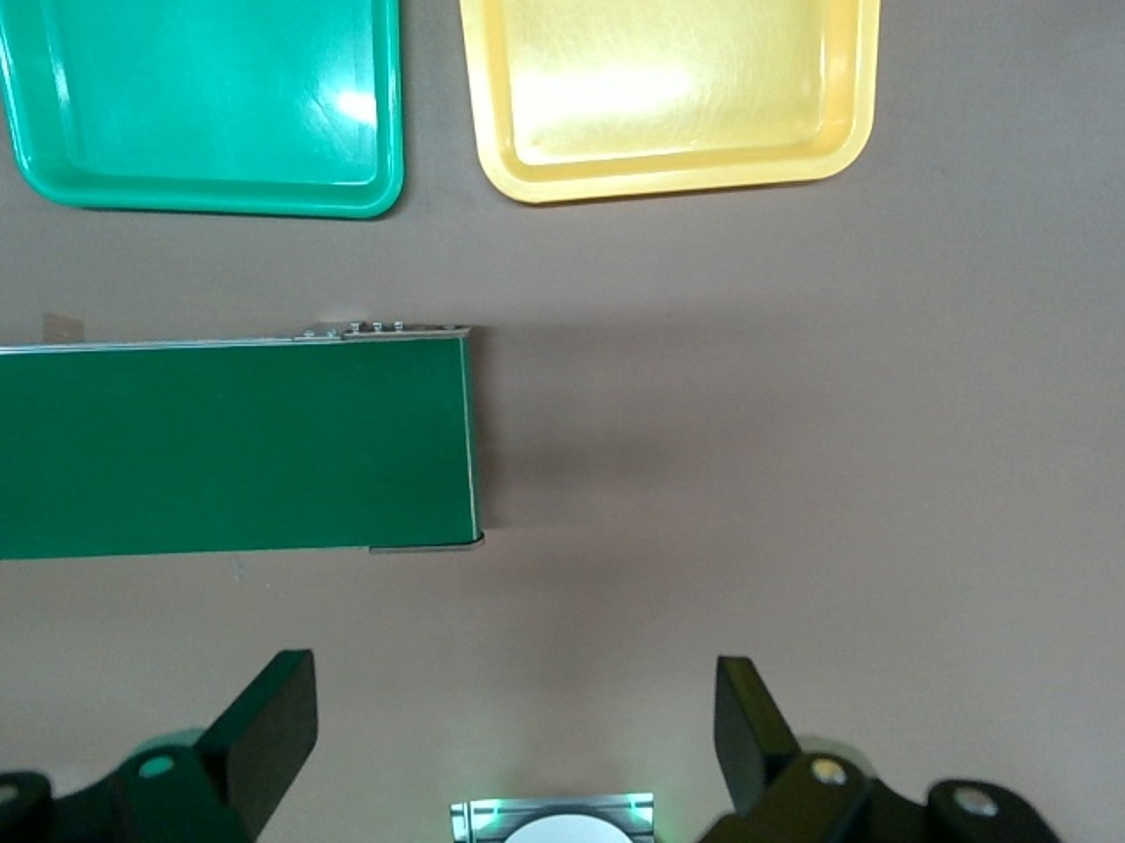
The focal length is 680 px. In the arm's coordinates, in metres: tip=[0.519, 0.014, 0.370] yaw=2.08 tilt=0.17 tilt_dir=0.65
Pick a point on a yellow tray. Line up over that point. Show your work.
Yellow tray: at (603, 97)
Spot straight below the gripper: (535, 367)
Error right in the image ≈ 0.049 m
Error up in the image ≈ 0.189 m
Image right, in the arm's axes = (cos(yaw), sin(yaw)) = (cos(2.08), sin(2.08)) = (-0.487, 0.873)
Image up, in the arm's axes = (-sin(yaw), cos(yaw)) = (-0.873, -0.487)
Move = error right * image right + error up * image up = 0.049 * (-0.487, 0.873) + 0.189 * (-0.873, -0.487) = (-0.189, -0.049) m
Target = tip + move = (0.519, 0.014) + (-0.189, -0.049) = (0.330, -0.035) m
Distance to move = sqrt((-0.189)^2 + (-0.049)^2) = 0.195 m
Lined up already (within 0.02 m)? 0.195 >= 0.02, so no
